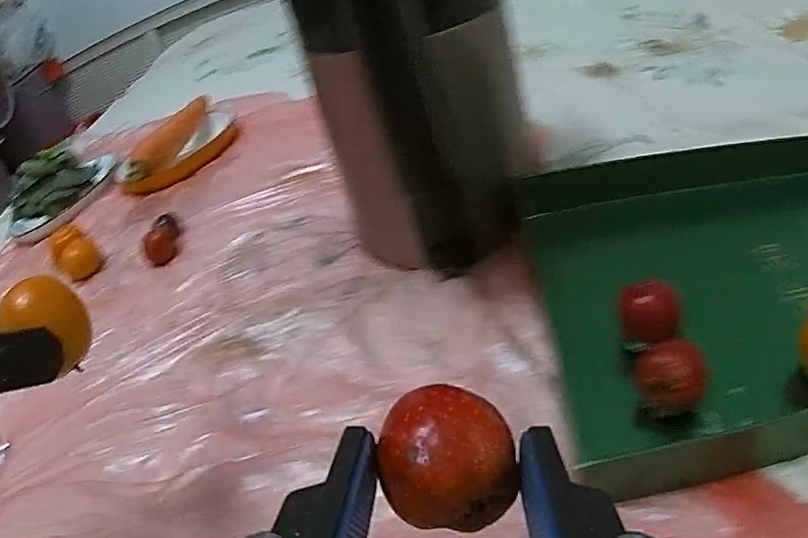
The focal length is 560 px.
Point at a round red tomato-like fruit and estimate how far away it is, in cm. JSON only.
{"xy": [444, 447], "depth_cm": 10.7}
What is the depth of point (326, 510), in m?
0.085
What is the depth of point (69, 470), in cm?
26.7
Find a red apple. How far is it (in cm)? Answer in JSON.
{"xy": [650, 308], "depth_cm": 24.6}
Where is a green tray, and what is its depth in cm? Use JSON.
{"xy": [765, 231], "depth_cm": 31.0}
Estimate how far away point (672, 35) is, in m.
0.575
